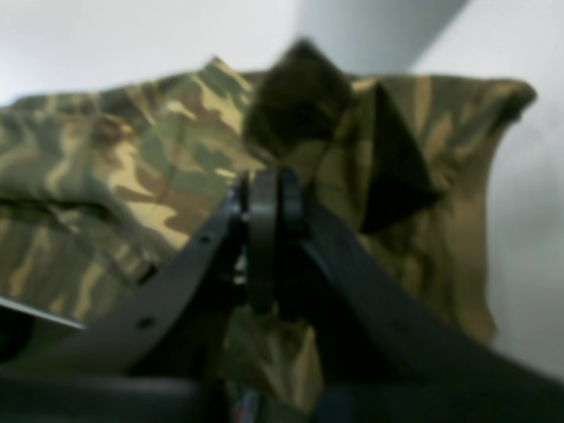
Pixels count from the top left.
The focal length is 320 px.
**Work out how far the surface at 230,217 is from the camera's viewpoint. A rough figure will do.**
about 93 millimeters

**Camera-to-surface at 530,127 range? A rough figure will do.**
about 190 millimeters

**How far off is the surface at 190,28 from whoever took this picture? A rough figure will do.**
about 267 millimeters

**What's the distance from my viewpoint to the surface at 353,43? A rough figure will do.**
about 226 millimeters

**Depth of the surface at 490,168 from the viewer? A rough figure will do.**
about 183 millimeters

